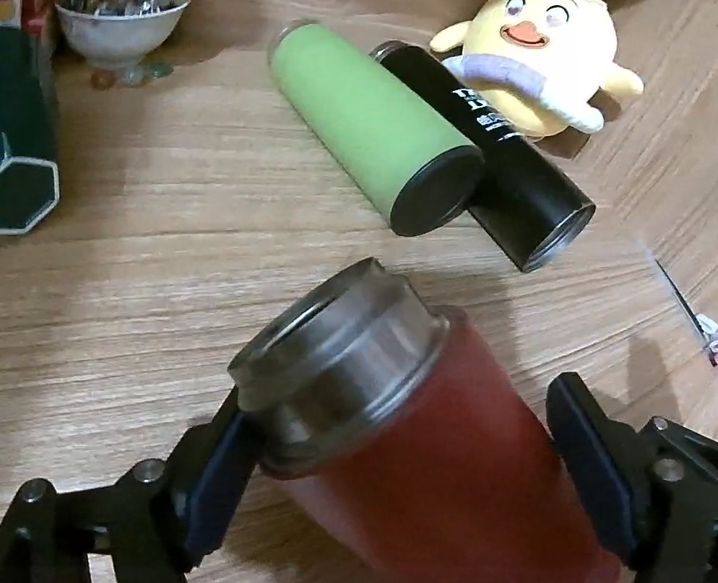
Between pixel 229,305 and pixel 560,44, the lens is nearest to pixel 229,305.
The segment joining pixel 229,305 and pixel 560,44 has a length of 36 cm.
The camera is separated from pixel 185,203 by 22 cm.
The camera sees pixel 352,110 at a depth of 24 cm.
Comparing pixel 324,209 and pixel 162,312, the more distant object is pixel 324,209.
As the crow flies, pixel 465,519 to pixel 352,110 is 22 cm.
